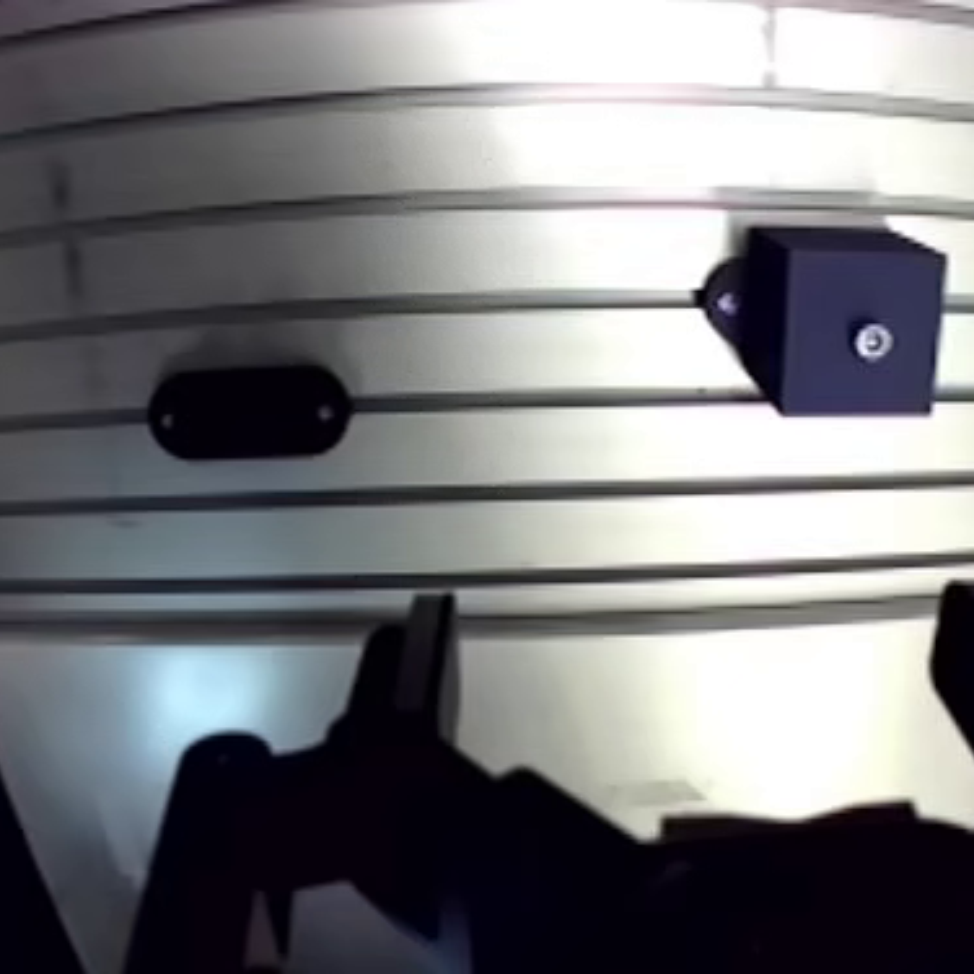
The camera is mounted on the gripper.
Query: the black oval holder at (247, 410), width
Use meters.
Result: 0.043 meters
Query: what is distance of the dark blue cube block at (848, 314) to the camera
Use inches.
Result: 16.0 inches
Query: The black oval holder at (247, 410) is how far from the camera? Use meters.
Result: 0.471 meters
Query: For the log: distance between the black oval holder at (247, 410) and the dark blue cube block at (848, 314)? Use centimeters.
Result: 28.4 centimeters
